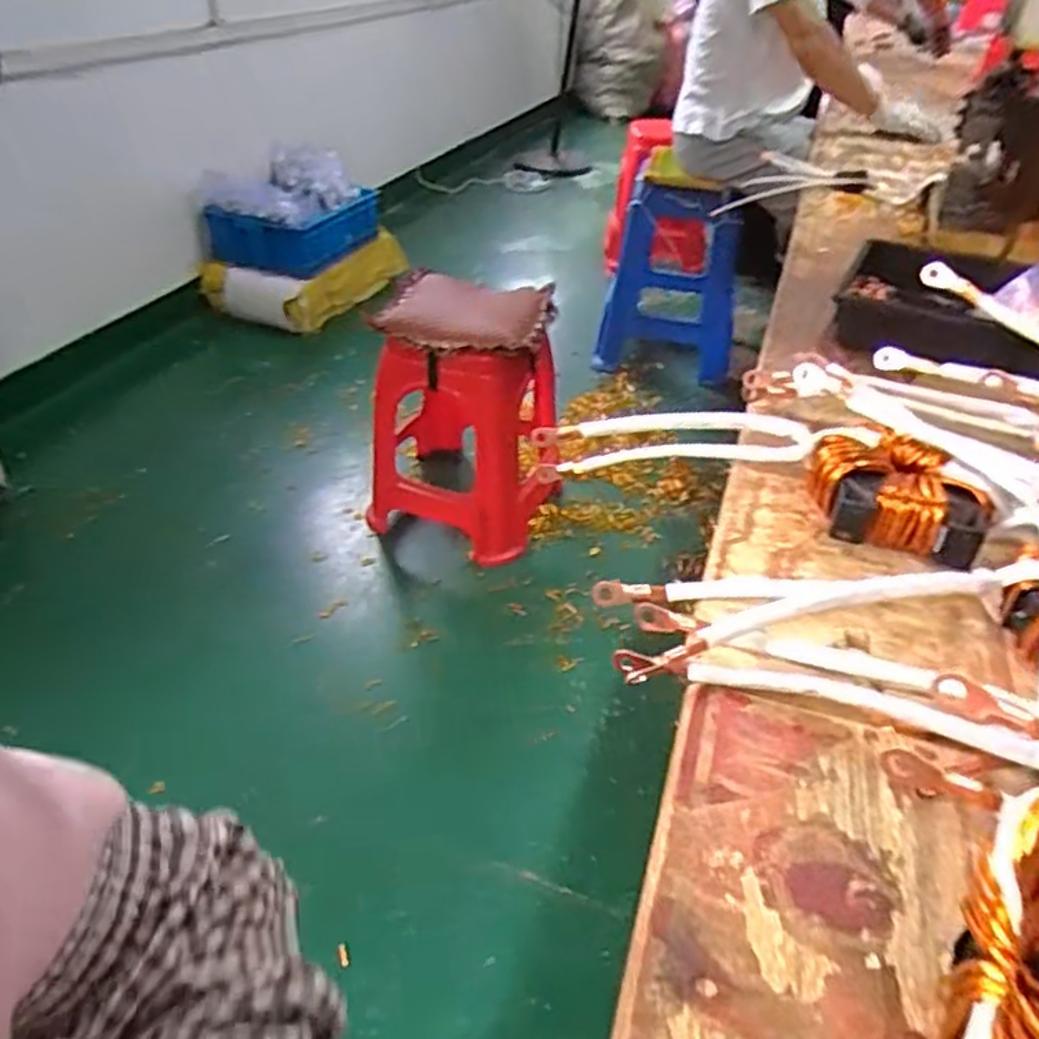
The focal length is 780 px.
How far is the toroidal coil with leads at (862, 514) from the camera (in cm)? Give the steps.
Edges: (532, 432), (986, 532)
Actual size ≈ 39.4 cm
Size in pixels = √((986 - 532)² + (532 - 432)²) = 465 px
Distance = focal length · actual size / size in pixels = 780 · 39.4 / 465 = 66.1 cm
